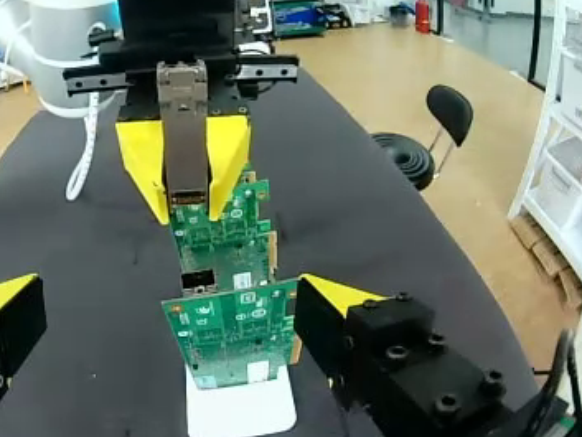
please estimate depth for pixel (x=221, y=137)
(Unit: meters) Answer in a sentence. The depth of pixel (x=221, y=137) is 0.130 meters.
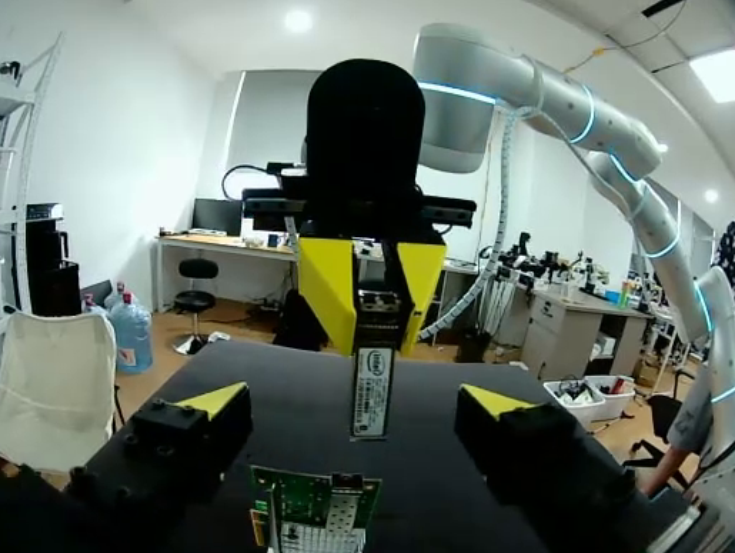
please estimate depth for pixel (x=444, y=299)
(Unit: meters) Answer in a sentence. The depth of pixel (x=444, y=299) is 2.773 meters.
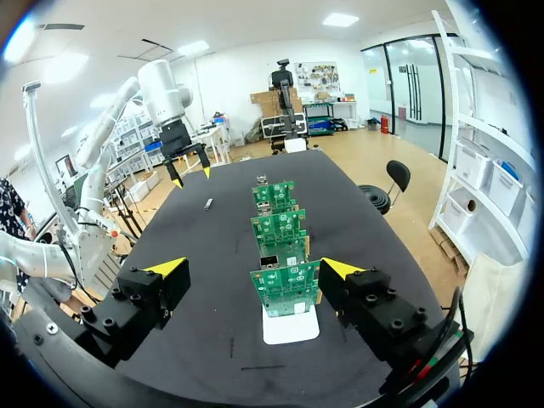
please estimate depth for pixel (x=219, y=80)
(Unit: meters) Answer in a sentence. The depth of pixel (x=219, y=80) is 3.324 meters.
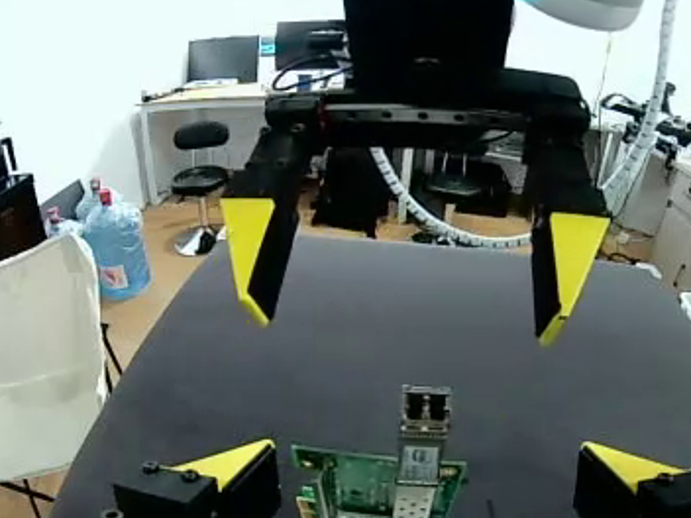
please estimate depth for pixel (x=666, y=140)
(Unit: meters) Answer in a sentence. The depth of pixel (x=666, y=140) is 1.548 meters.
